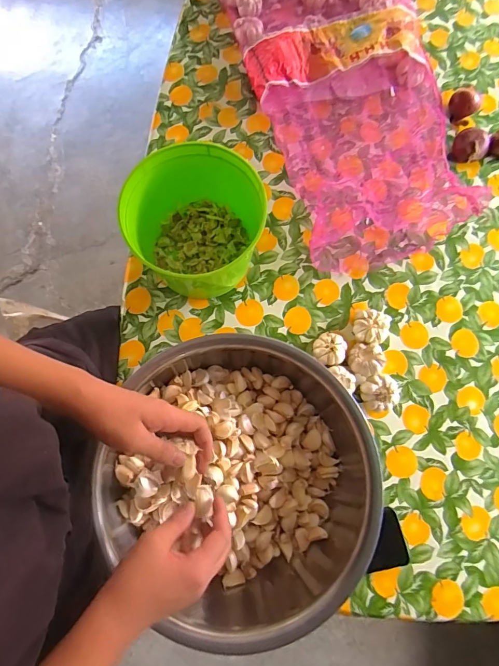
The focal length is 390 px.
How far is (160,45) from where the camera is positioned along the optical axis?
1651mm

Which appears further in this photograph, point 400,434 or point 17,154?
point 17,154

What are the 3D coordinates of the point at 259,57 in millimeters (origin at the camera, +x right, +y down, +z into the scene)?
(18, -534, 745)

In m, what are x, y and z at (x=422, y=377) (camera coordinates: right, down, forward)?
(0.287, 0.074, 0.667)

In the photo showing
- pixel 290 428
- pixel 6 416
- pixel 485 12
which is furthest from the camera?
pixel 485 12

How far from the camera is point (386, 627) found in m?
1.253

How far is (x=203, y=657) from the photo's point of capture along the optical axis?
119.2 cm

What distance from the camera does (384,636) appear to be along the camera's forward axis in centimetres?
124.1

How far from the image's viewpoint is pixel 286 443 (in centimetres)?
57.2

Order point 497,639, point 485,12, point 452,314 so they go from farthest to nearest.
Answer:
1. point 497,639
2. point 485,12
3. point 452,314

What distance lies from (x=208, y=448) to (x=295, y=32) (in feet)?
2.577

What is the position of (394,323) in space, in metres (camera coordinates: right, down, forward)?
(0.250, -0.017, 0.687)

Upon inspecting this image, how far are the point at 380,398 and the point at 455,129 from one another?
56.3 cm

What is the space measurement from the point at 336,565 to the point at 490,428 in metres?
0.329

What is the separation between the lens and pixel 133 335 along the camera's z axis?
671mm

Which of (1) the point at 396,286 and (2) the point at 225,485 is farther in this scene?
(1) the point at 396,286

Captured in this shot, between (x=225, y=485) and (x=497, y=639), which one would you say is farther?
(x=497, y=639)

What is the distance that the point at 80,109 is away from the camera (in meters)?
1.540

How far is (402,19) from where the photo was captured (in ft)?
2.415

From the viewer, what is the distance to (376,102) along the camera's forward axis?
76.6cm

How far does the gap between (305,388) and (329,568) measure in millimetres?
247

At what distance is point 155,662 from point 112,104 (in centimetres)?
199.1

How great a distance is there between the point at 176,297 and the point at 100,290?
82.3 cm
